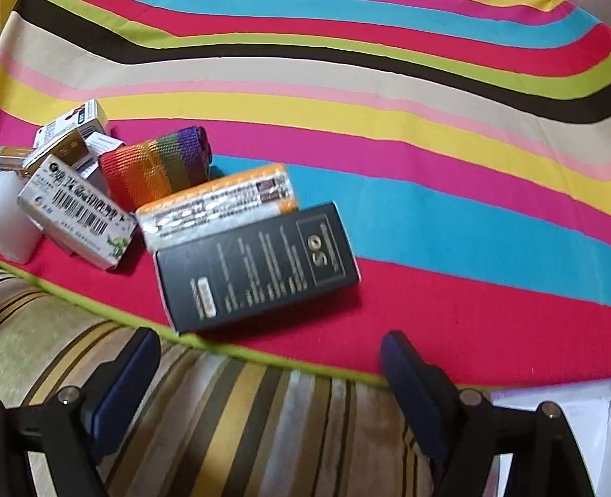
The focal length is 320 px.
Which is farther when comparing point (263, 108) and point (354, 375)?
point (263, 108)

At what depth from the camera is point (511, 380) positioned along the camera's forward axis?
0.141 m

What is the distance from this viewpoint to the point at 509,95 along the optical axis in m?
0.296

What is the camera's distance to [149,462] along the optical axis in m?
0.086

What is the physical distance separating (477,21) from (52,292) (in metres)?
0.618

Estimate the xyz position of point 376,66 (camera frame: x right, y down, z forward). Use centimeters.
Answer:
(8.3, -19.7, 29.9)

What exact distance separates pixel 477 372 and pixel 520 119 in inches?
11.10

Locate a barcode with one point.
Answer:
[77, 214]

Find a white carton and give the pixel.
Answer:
[574,417]

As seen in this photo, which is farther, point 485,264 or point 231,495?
point 485,264

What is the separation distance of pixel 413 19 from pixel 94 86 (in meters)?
0.460

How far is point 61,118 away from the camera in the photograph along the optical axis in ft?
0.646

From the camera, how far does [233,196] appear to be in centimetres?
13.9

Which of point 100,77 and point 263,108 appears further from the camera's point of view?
point 100,77

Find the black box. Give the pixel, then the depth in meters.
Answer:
(257,265), 0.128 meters

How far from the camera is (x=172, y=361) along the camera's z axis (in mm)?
132

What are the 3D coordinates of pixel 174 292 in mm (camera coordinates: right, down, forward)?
(-54, 18, 122)

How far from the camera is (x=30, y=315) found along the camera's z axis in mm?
126

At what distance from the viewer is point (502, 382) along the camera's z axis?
5.54 inches

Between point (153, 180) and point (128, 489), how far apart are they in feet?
0.442
